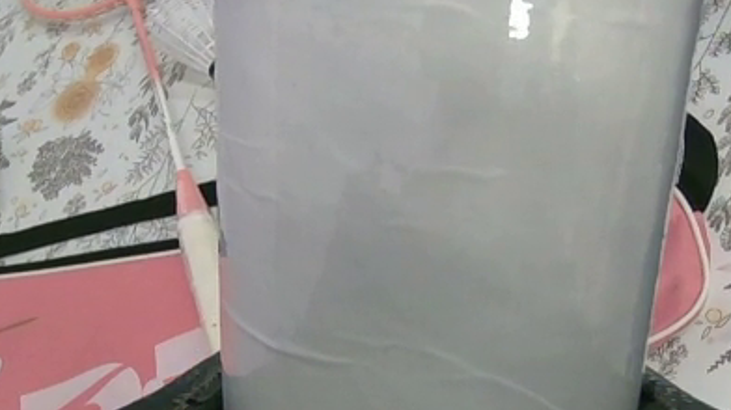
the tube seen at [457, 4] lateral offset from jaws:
0.4 centimetres right
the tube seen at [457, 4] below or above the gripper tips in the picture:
above
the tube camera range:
7.1 centimetres
